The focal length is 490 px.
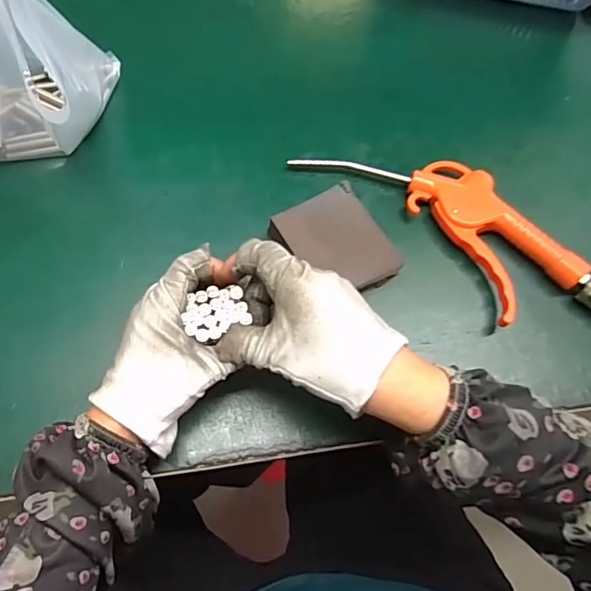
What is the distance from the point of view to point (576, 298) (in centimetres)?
40.0

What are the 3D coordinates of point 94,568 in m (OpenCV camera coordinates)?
(-0.114, 0.151, 0.271)

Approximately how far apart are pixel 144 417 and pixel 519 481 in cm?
20.1

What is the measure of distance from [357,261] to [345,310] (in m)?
0.094

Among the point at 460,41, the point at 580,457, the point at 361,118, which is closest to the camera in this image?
the point at 580,457

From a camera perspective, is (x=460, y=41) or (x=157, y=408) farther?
(x=460, y=41)

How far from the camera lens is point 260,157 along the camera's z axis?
0.425 metres

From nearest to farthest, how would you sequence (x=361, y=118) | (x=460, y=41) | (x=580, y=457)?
(x=580, y=457), (x=361, y=118), (x=460, y=41)

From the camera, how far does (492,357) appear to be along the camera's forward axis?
15.20 inches

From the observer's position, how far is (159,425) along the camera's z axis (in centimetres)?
29.0

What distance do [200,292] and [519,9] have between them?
474 millimetres

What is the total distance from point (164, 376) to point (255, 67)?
0.333 metres

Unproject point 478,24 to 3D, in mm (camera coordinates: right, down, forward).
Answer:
(183, -283, 524)

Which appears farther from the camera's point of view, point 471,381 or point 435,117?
point 435,117

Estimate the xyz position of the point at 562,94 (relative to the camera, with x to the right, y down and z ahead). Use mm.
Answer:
(235, -185, 475)

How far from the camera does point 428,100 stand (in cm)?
46.5

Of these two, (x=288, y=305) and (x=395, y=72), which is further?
(x=395, y=72)

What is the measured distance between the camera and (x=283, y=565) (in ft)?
1.683

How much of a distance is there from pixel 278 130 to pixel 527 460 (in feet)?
1.027

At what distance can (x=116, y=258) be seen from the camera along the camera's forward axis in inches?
14.88

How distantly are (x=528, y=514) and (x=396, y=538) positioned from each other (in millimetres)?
201

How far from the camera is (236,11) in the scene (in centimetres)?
50.0

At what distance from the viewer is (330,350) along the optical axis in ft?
0.900
